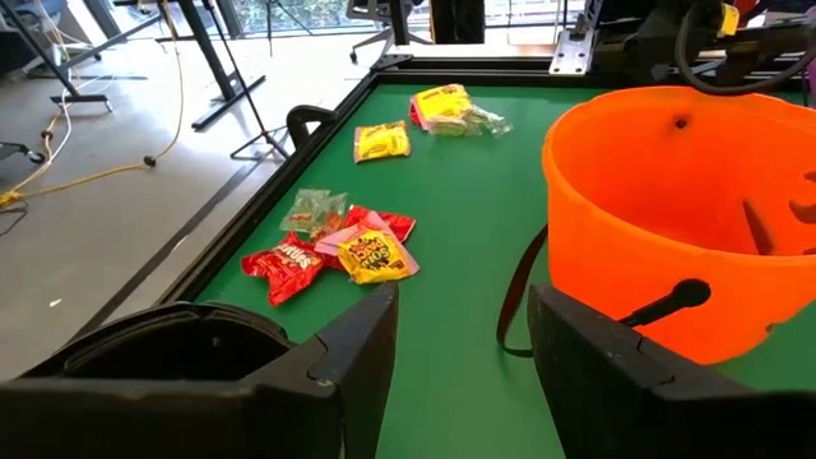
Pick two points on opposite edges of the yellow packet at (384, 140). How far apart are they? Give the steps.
Actual size ~ 7.0 cm
Opposite edges: (355, 145), (406, 137)
Apparent size = sqrt((406 - 355)**2 + (145 - 137)**2) = 52 px
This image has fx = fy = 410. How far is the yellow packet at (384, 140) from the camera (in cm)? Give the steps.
Depth = focal length * actual size / apparent size = 410 * 7.0 / 52 = 55.2 cm
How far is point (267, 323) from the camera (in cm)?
20.3
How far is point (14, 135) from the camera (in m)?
2.901
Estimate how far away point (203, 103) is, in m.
2.917
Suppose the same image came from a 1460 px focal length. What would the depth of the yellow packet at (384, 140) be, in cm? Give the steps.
Depth = focal length * actual size / apparent size = 1460 * 7.0 / 52 = 196.5 cm
